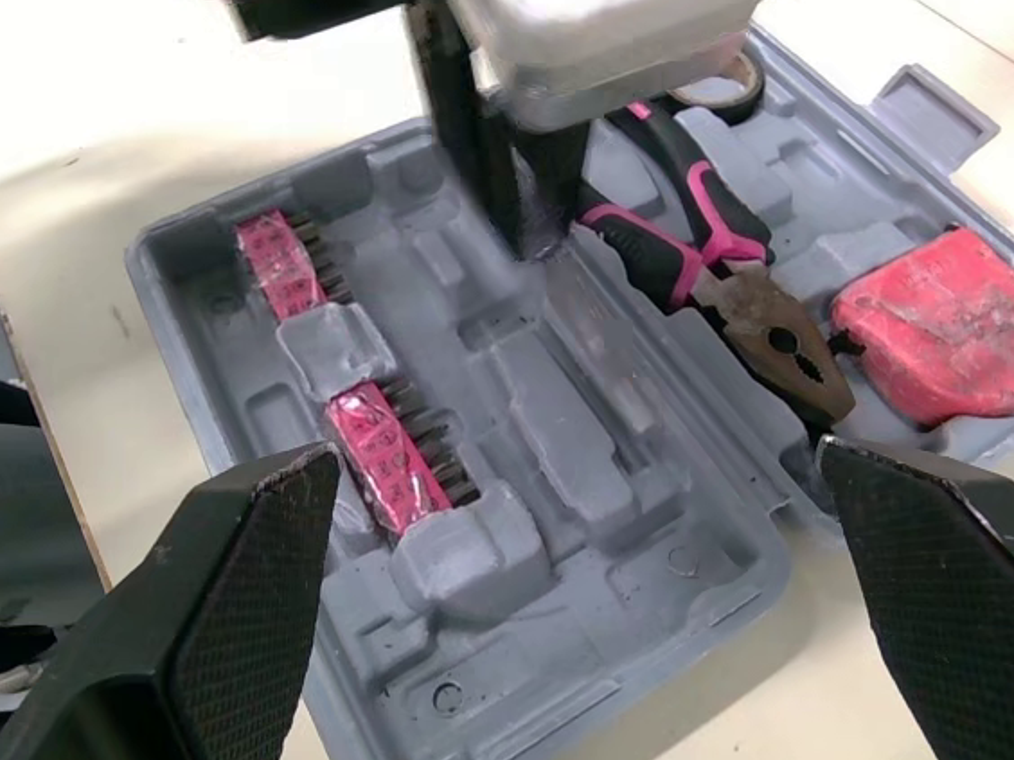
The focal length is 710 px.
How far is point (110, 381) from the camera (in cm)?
22.3
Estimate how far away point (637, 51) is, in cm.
9.5
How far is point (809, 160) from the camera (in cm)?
25.5
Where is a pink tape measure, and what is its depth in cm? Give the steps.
Pixel: (950, 327)
Endpoints: (901, 255), (1011, 414)
Apparent size = √((1011 − 901)² + (414 − 255)²) = 193 px
Actual size ≈ 5.8 cm
Distance = focal length × actual size ÷ apparent size = 710 × 5.8 ÷ 193 = 21.3 cm
